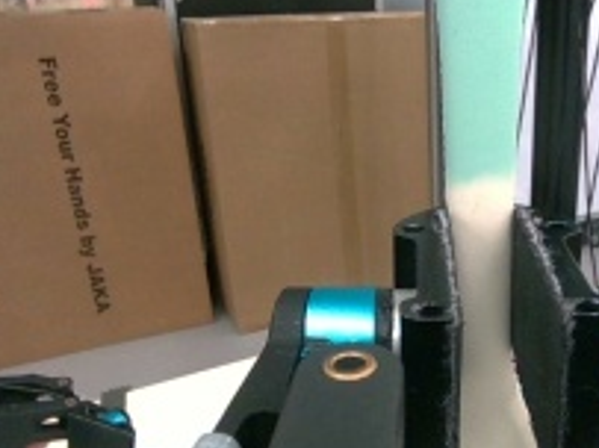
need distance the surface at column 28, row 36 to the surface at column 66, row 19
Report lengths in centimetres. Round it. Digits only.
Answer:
10
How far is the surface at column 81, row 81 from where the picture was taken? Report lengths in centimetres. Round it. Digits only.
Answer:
178
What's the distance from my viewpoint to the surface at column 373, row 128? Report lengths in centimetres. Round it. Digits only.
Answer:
200
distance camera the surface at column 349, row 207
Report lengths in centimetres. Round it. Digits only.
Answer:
205
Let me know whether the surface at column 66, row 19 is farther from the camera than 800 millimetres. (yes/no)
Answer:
Yes.
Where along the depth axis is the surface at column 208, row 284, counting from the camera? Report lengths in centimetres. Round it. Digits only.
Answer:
206
